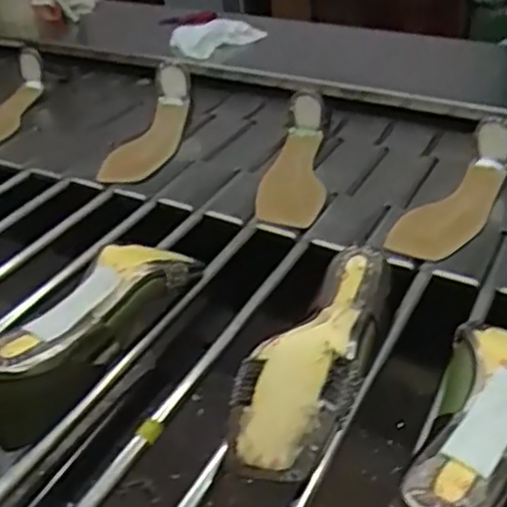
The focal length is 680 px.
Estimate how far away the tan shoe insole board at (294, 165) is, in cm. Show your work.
Opposite edges: (316, 92), (282, 225)
True span ≈ 16.4 cm
Span in the image = √((316 - 282)² + (225 - 92)²) = 137 px
Depth = focal length · true span / span in the image = 680 · 16.4 / 137 = 81.4 cm
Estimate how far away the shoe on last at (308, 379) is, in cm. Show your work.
Opposite edges: (361, 246), (252, 478)
True span ≈ 20.3 cm
Span in the image = √((361 - 252)² + (478 - 246)²) = 256 px
Depth = focal length · true span / span in the image = 680 · 20.3 / 256 = 53.9 cm
